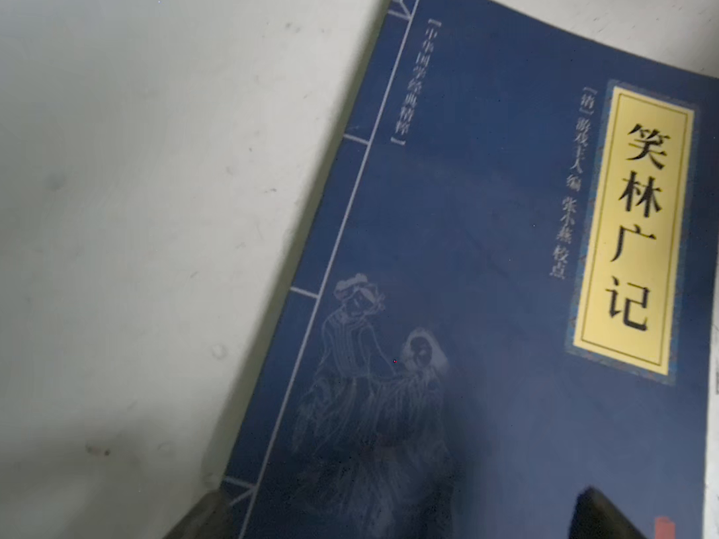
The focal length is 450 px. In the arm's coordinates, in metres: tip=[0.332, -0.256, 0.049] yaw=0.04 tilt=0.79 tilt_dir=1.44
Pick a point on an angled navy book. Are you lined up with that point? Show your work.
Angled navy book: at (483, 372)
Going straight down, the gripper lands at: (383, 488)
Offset right in the picture ≈ 0.029 m
Offset up in the picture ≈ 0.028 m
Picture right, in the arm's axes = (cos(yaw), sin(yaw)) = (cos(0.04), sin(0.04)) = (0.999, 0.040)
Picture up, in the arm's axes = (-sin(yaw), cos(yaw)) = (-0.040, 0.999)
Move = offset right × picture right + offset up × picture up = 0.029 × (0.999, 0.040) + 0.028 × (-0.040, 0.999) = (0.028, 0.029) m
New position = tip + move = (0.332, -0.256) + (0.028, 0.029) = (0.360, -0.227) m
Distance to move = √(0.028² + 0.029²) = 0.040 m
Lined up (within 0.02 m)? 0.040 ≥ 0.02, so no
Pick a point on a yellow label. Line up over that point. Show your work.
Yellow label: at (624, 322)
Going straight down, the gripper lands at: (383, 488)
Offset right in the picture ≈ 0.075 m
Offset up in the picture ≈ 0.042 m
Picture right, in the arm's axes = (cos(yaw), sin(yaw)) = (cos(0.04), sin(0.04)) = (0.999, 0.040)
Picture up, in the arm's axes = (-sin(yaw), cos(yaw)) = (-0.040, 0.999)
Move = offset right × picture right + offset up × picture up = 0.075 × (0.999, 0.040) + 0.042 × (-0.040, 0.999) = (0.073, 0.045) m
New position = tip + move = (0.332, -0.256) + (0.073, 0.045) = (0.405, -0.211) m
Distance to move = √(0.073² + 0.045²) = 0.086 m
Lined up already (within 0.02 m)? 0.086 ≥ 0.02, so no
